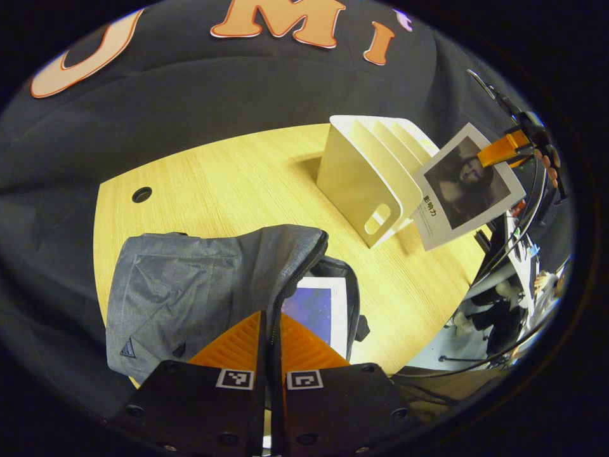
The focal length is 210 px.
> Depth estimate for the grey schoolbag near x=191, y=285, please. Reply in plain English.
The grey schoolbag near x=191, y=285 lies at roughly 0.257 meters from the camera.
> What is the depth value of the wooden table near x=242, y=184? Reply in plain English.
The range from the camera to the wooden table near x=242, y=184 is 0.447 meters.
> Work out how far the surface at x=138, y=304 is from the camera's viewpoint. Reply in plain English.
Judging by eye, the surface at x=138, y=304 is 0.203 meters from the camera.
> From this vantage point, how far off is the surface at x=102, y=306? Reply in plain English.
Judging by eye, the surface at x=102, y=306 is 0.201 meters from the camera.
